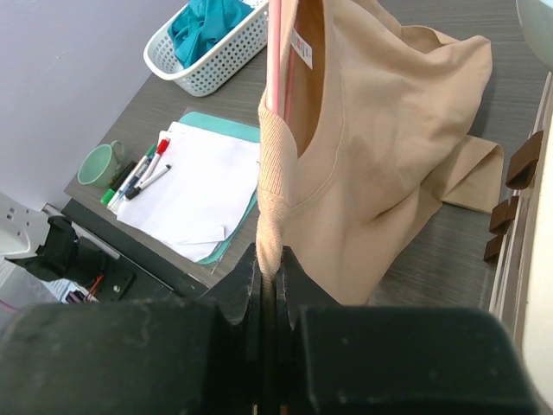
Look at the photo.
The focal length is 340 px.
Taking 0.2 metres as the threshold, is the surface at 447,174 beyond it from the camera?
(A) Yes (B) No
A

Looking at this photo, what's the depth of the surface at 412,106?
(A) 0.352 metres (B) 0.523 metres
A

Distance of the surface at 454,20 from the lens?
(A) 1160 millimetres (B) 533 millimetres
B

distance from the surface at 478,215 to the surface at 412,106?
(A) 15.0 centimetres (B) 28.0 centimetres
A

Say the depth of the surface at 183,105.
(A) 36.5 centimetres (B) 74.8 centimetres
B

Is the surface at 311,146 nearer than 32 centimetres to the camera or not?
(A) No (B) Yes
B

